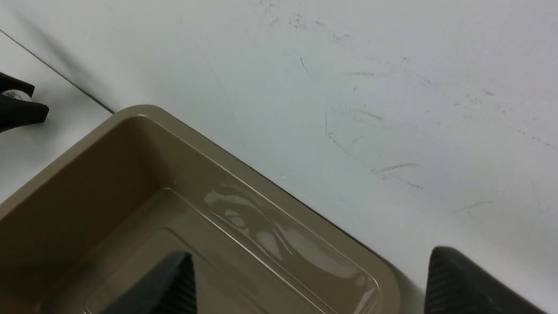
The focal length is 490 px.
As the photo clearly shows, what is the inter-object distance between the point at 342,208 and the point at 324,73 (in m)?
0.12

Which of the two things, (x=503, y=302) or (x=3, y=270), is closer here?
(x=503, y=302)

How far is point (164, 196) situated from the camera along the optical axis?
0.50 m

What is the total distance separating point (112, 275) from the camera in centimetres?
45.7

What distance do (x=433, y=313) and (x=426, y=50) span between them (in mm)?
96

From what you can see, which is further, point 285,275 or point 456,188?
point 285,275

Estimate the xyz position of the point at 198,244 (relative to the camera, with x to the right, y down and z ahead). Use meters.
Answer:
(-0.076, 0.083, 0.461)

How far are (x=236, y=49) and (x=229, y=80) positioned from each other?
36 millimetres

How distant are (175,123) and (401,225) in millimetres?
226

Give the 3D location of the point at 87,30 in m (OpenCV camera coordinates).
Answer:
(-0.164, -0.108, 0.425)

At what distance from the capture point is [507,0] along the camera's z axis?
5.39 inches

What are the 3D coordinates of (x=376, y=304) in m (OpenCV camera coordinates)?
(0.063, 0.096, 0.316)

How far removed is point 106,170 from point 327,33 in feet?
1.02

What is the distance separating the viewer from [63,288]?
0.46 metres

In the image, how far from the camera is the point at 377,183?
0.26 meters

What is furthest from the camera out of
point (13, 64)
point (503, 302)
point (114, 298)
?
point (13, 64)

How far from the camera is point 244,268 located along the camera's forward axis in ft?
1.44

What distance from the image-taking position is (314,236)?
1.125 ft

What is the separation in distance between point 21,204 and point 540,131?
389 mm

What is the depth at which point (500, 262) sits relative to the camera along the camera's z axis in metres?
0.23

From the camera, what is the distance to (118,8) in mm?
339

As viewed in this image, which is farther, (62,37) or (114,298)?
(62,37)

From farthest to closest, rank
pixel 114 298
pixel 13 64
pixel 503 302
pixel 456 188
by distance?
pixel 13 64 → pixel 114 298 → pixel 456 188 → pixel 503 302
